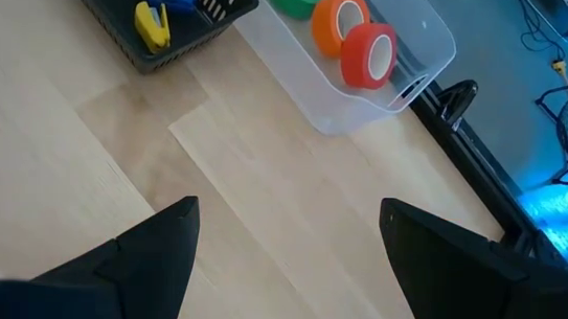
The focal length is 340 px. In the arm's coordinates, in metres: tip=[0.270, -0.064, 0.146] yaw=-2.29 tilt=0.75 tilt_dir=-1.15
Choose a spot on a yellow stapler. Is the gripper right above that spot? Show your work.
Yellow stapler: at (152, 25)
Where the gripper would land: (196, 242)
Error right in the image: about -0.050 m
Error up in the image: about 0.166 m
Image right, in the arm's axes = (cos(yaw), sin(yaw)) = (cos(-2.29), sin(-2.29)) = (-0.659, -0.752)
Image up, in the arm's axes = (-sin(yaw), cos(yaw)) = (0.752, -0.659)
Move = error right * image right + error up * image up = -0.050 * (-0.659, -0.752) + 0.166 * (0.752, -0.659) = (0.158, -0.072) m
Target = tip + move = (0.270, -0.064) + (0.158, -0.072) = (0.428, -0.136) m
Length of the move = sqrt(0.158^2 + (-0.072)^2) = 0.174 m
Lined up (within 0.02 m)? 0.174 >= 0.02, so no
